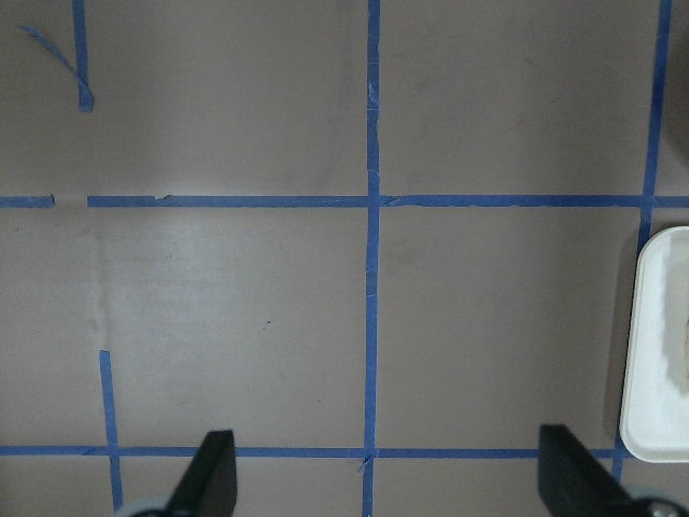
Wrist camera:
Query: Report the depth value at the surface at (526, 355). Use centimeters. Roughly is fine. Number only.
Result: 46
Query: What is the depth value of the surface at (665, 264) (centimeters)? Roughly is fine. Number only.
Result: 44
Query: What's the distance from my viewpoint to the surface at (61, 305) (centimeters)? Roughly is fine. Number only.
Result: 45
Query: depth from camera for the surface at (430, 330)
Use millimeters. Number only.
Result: 457
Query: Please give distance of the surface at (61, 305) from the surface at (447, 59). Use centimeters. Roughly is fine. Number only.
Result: 40
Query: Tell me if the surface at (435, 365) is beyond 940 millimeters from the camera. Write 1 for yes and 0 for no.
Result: 0
